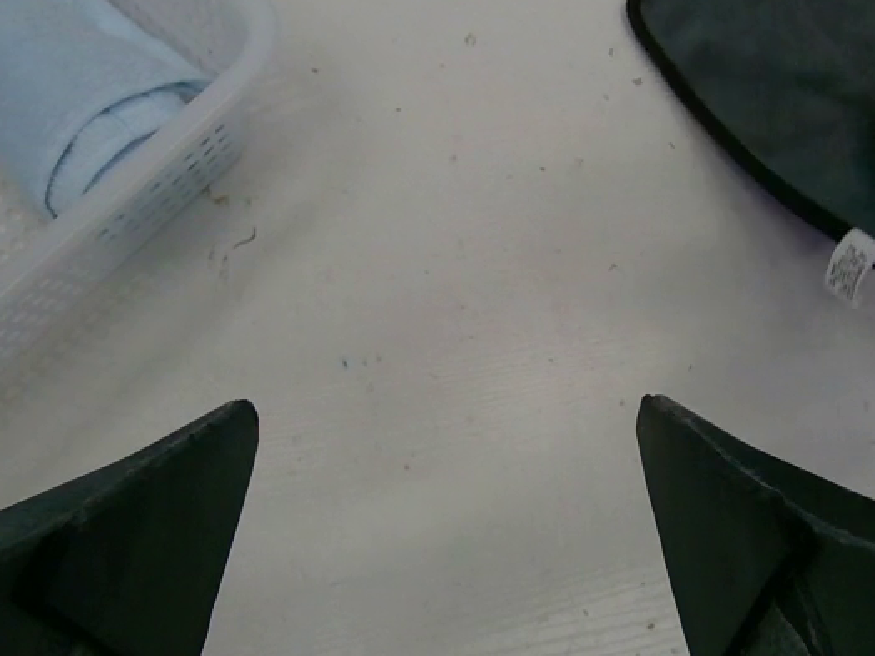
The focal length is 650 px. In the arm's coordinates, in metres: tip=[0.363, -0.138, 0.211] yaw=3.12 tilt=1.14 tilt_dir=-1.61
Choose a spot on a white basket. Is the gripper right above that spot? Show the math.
White basket: pixel (15, 269)
Spot straight below the gripper: (448, 460)
Offset right in the image: about -0.166 m
Offset up in the image: about 0.064 m
Image right, in the arm's axes = (cos(yaw), sin(yaw)) = (cos(3.12), sin(3.12)) = (-1.000, 0.022)
Image up, in the arm's axes = (-sin(yaw), cos(yaw)) = (-0.022, -1.000)
Move = offset right * image right + offset up * image up = -0.166 * (-1.000, 0.022) + 0.064 * (-0.022, -1.000) = (0.165, -0.068) m
Goal = tip + move = (0.363, -0.138) + (0.165, -0.068) = (0.528, -0.206) m
Length of the move = sqrt(0.165^2 + (-0.068)^2) = 0.178 m
Lined up (within 0.02 m)? 0.178 >= 0.02, so no
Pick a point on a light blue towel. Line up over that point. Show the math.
Light blue towel: pixel (52, 74)
Spot straight below the gripper: (448, 460)
Offset right in the image: about -0.185 m
Offset up in the image: about 0.167 m
Image right, in the arm's axes = (cos(yaw), sin(yaw)) = (cos(3.12), sin(3.12)) = (-1.000, 0.022)
Image up, in the arm's axes = (-sin(yaw), cos(yaw)) = (-0.022, -1.000)
Move = offset right * image right + offset up * image up = -0.185 * (-1.000, 0.022) + 0.167 * (-0.022, -1.000) = (0.181, -0.171) m
Goal = tip + move = (0.363, -0.138) + (0.181, -0.171) = (0.544, -0.309) m
Length of the move = sqrt(0.181^2 + (-0.171)^2) = 0.249 m
Lined up already (within 0.02 m)? 0.249 >= 0.02, so no
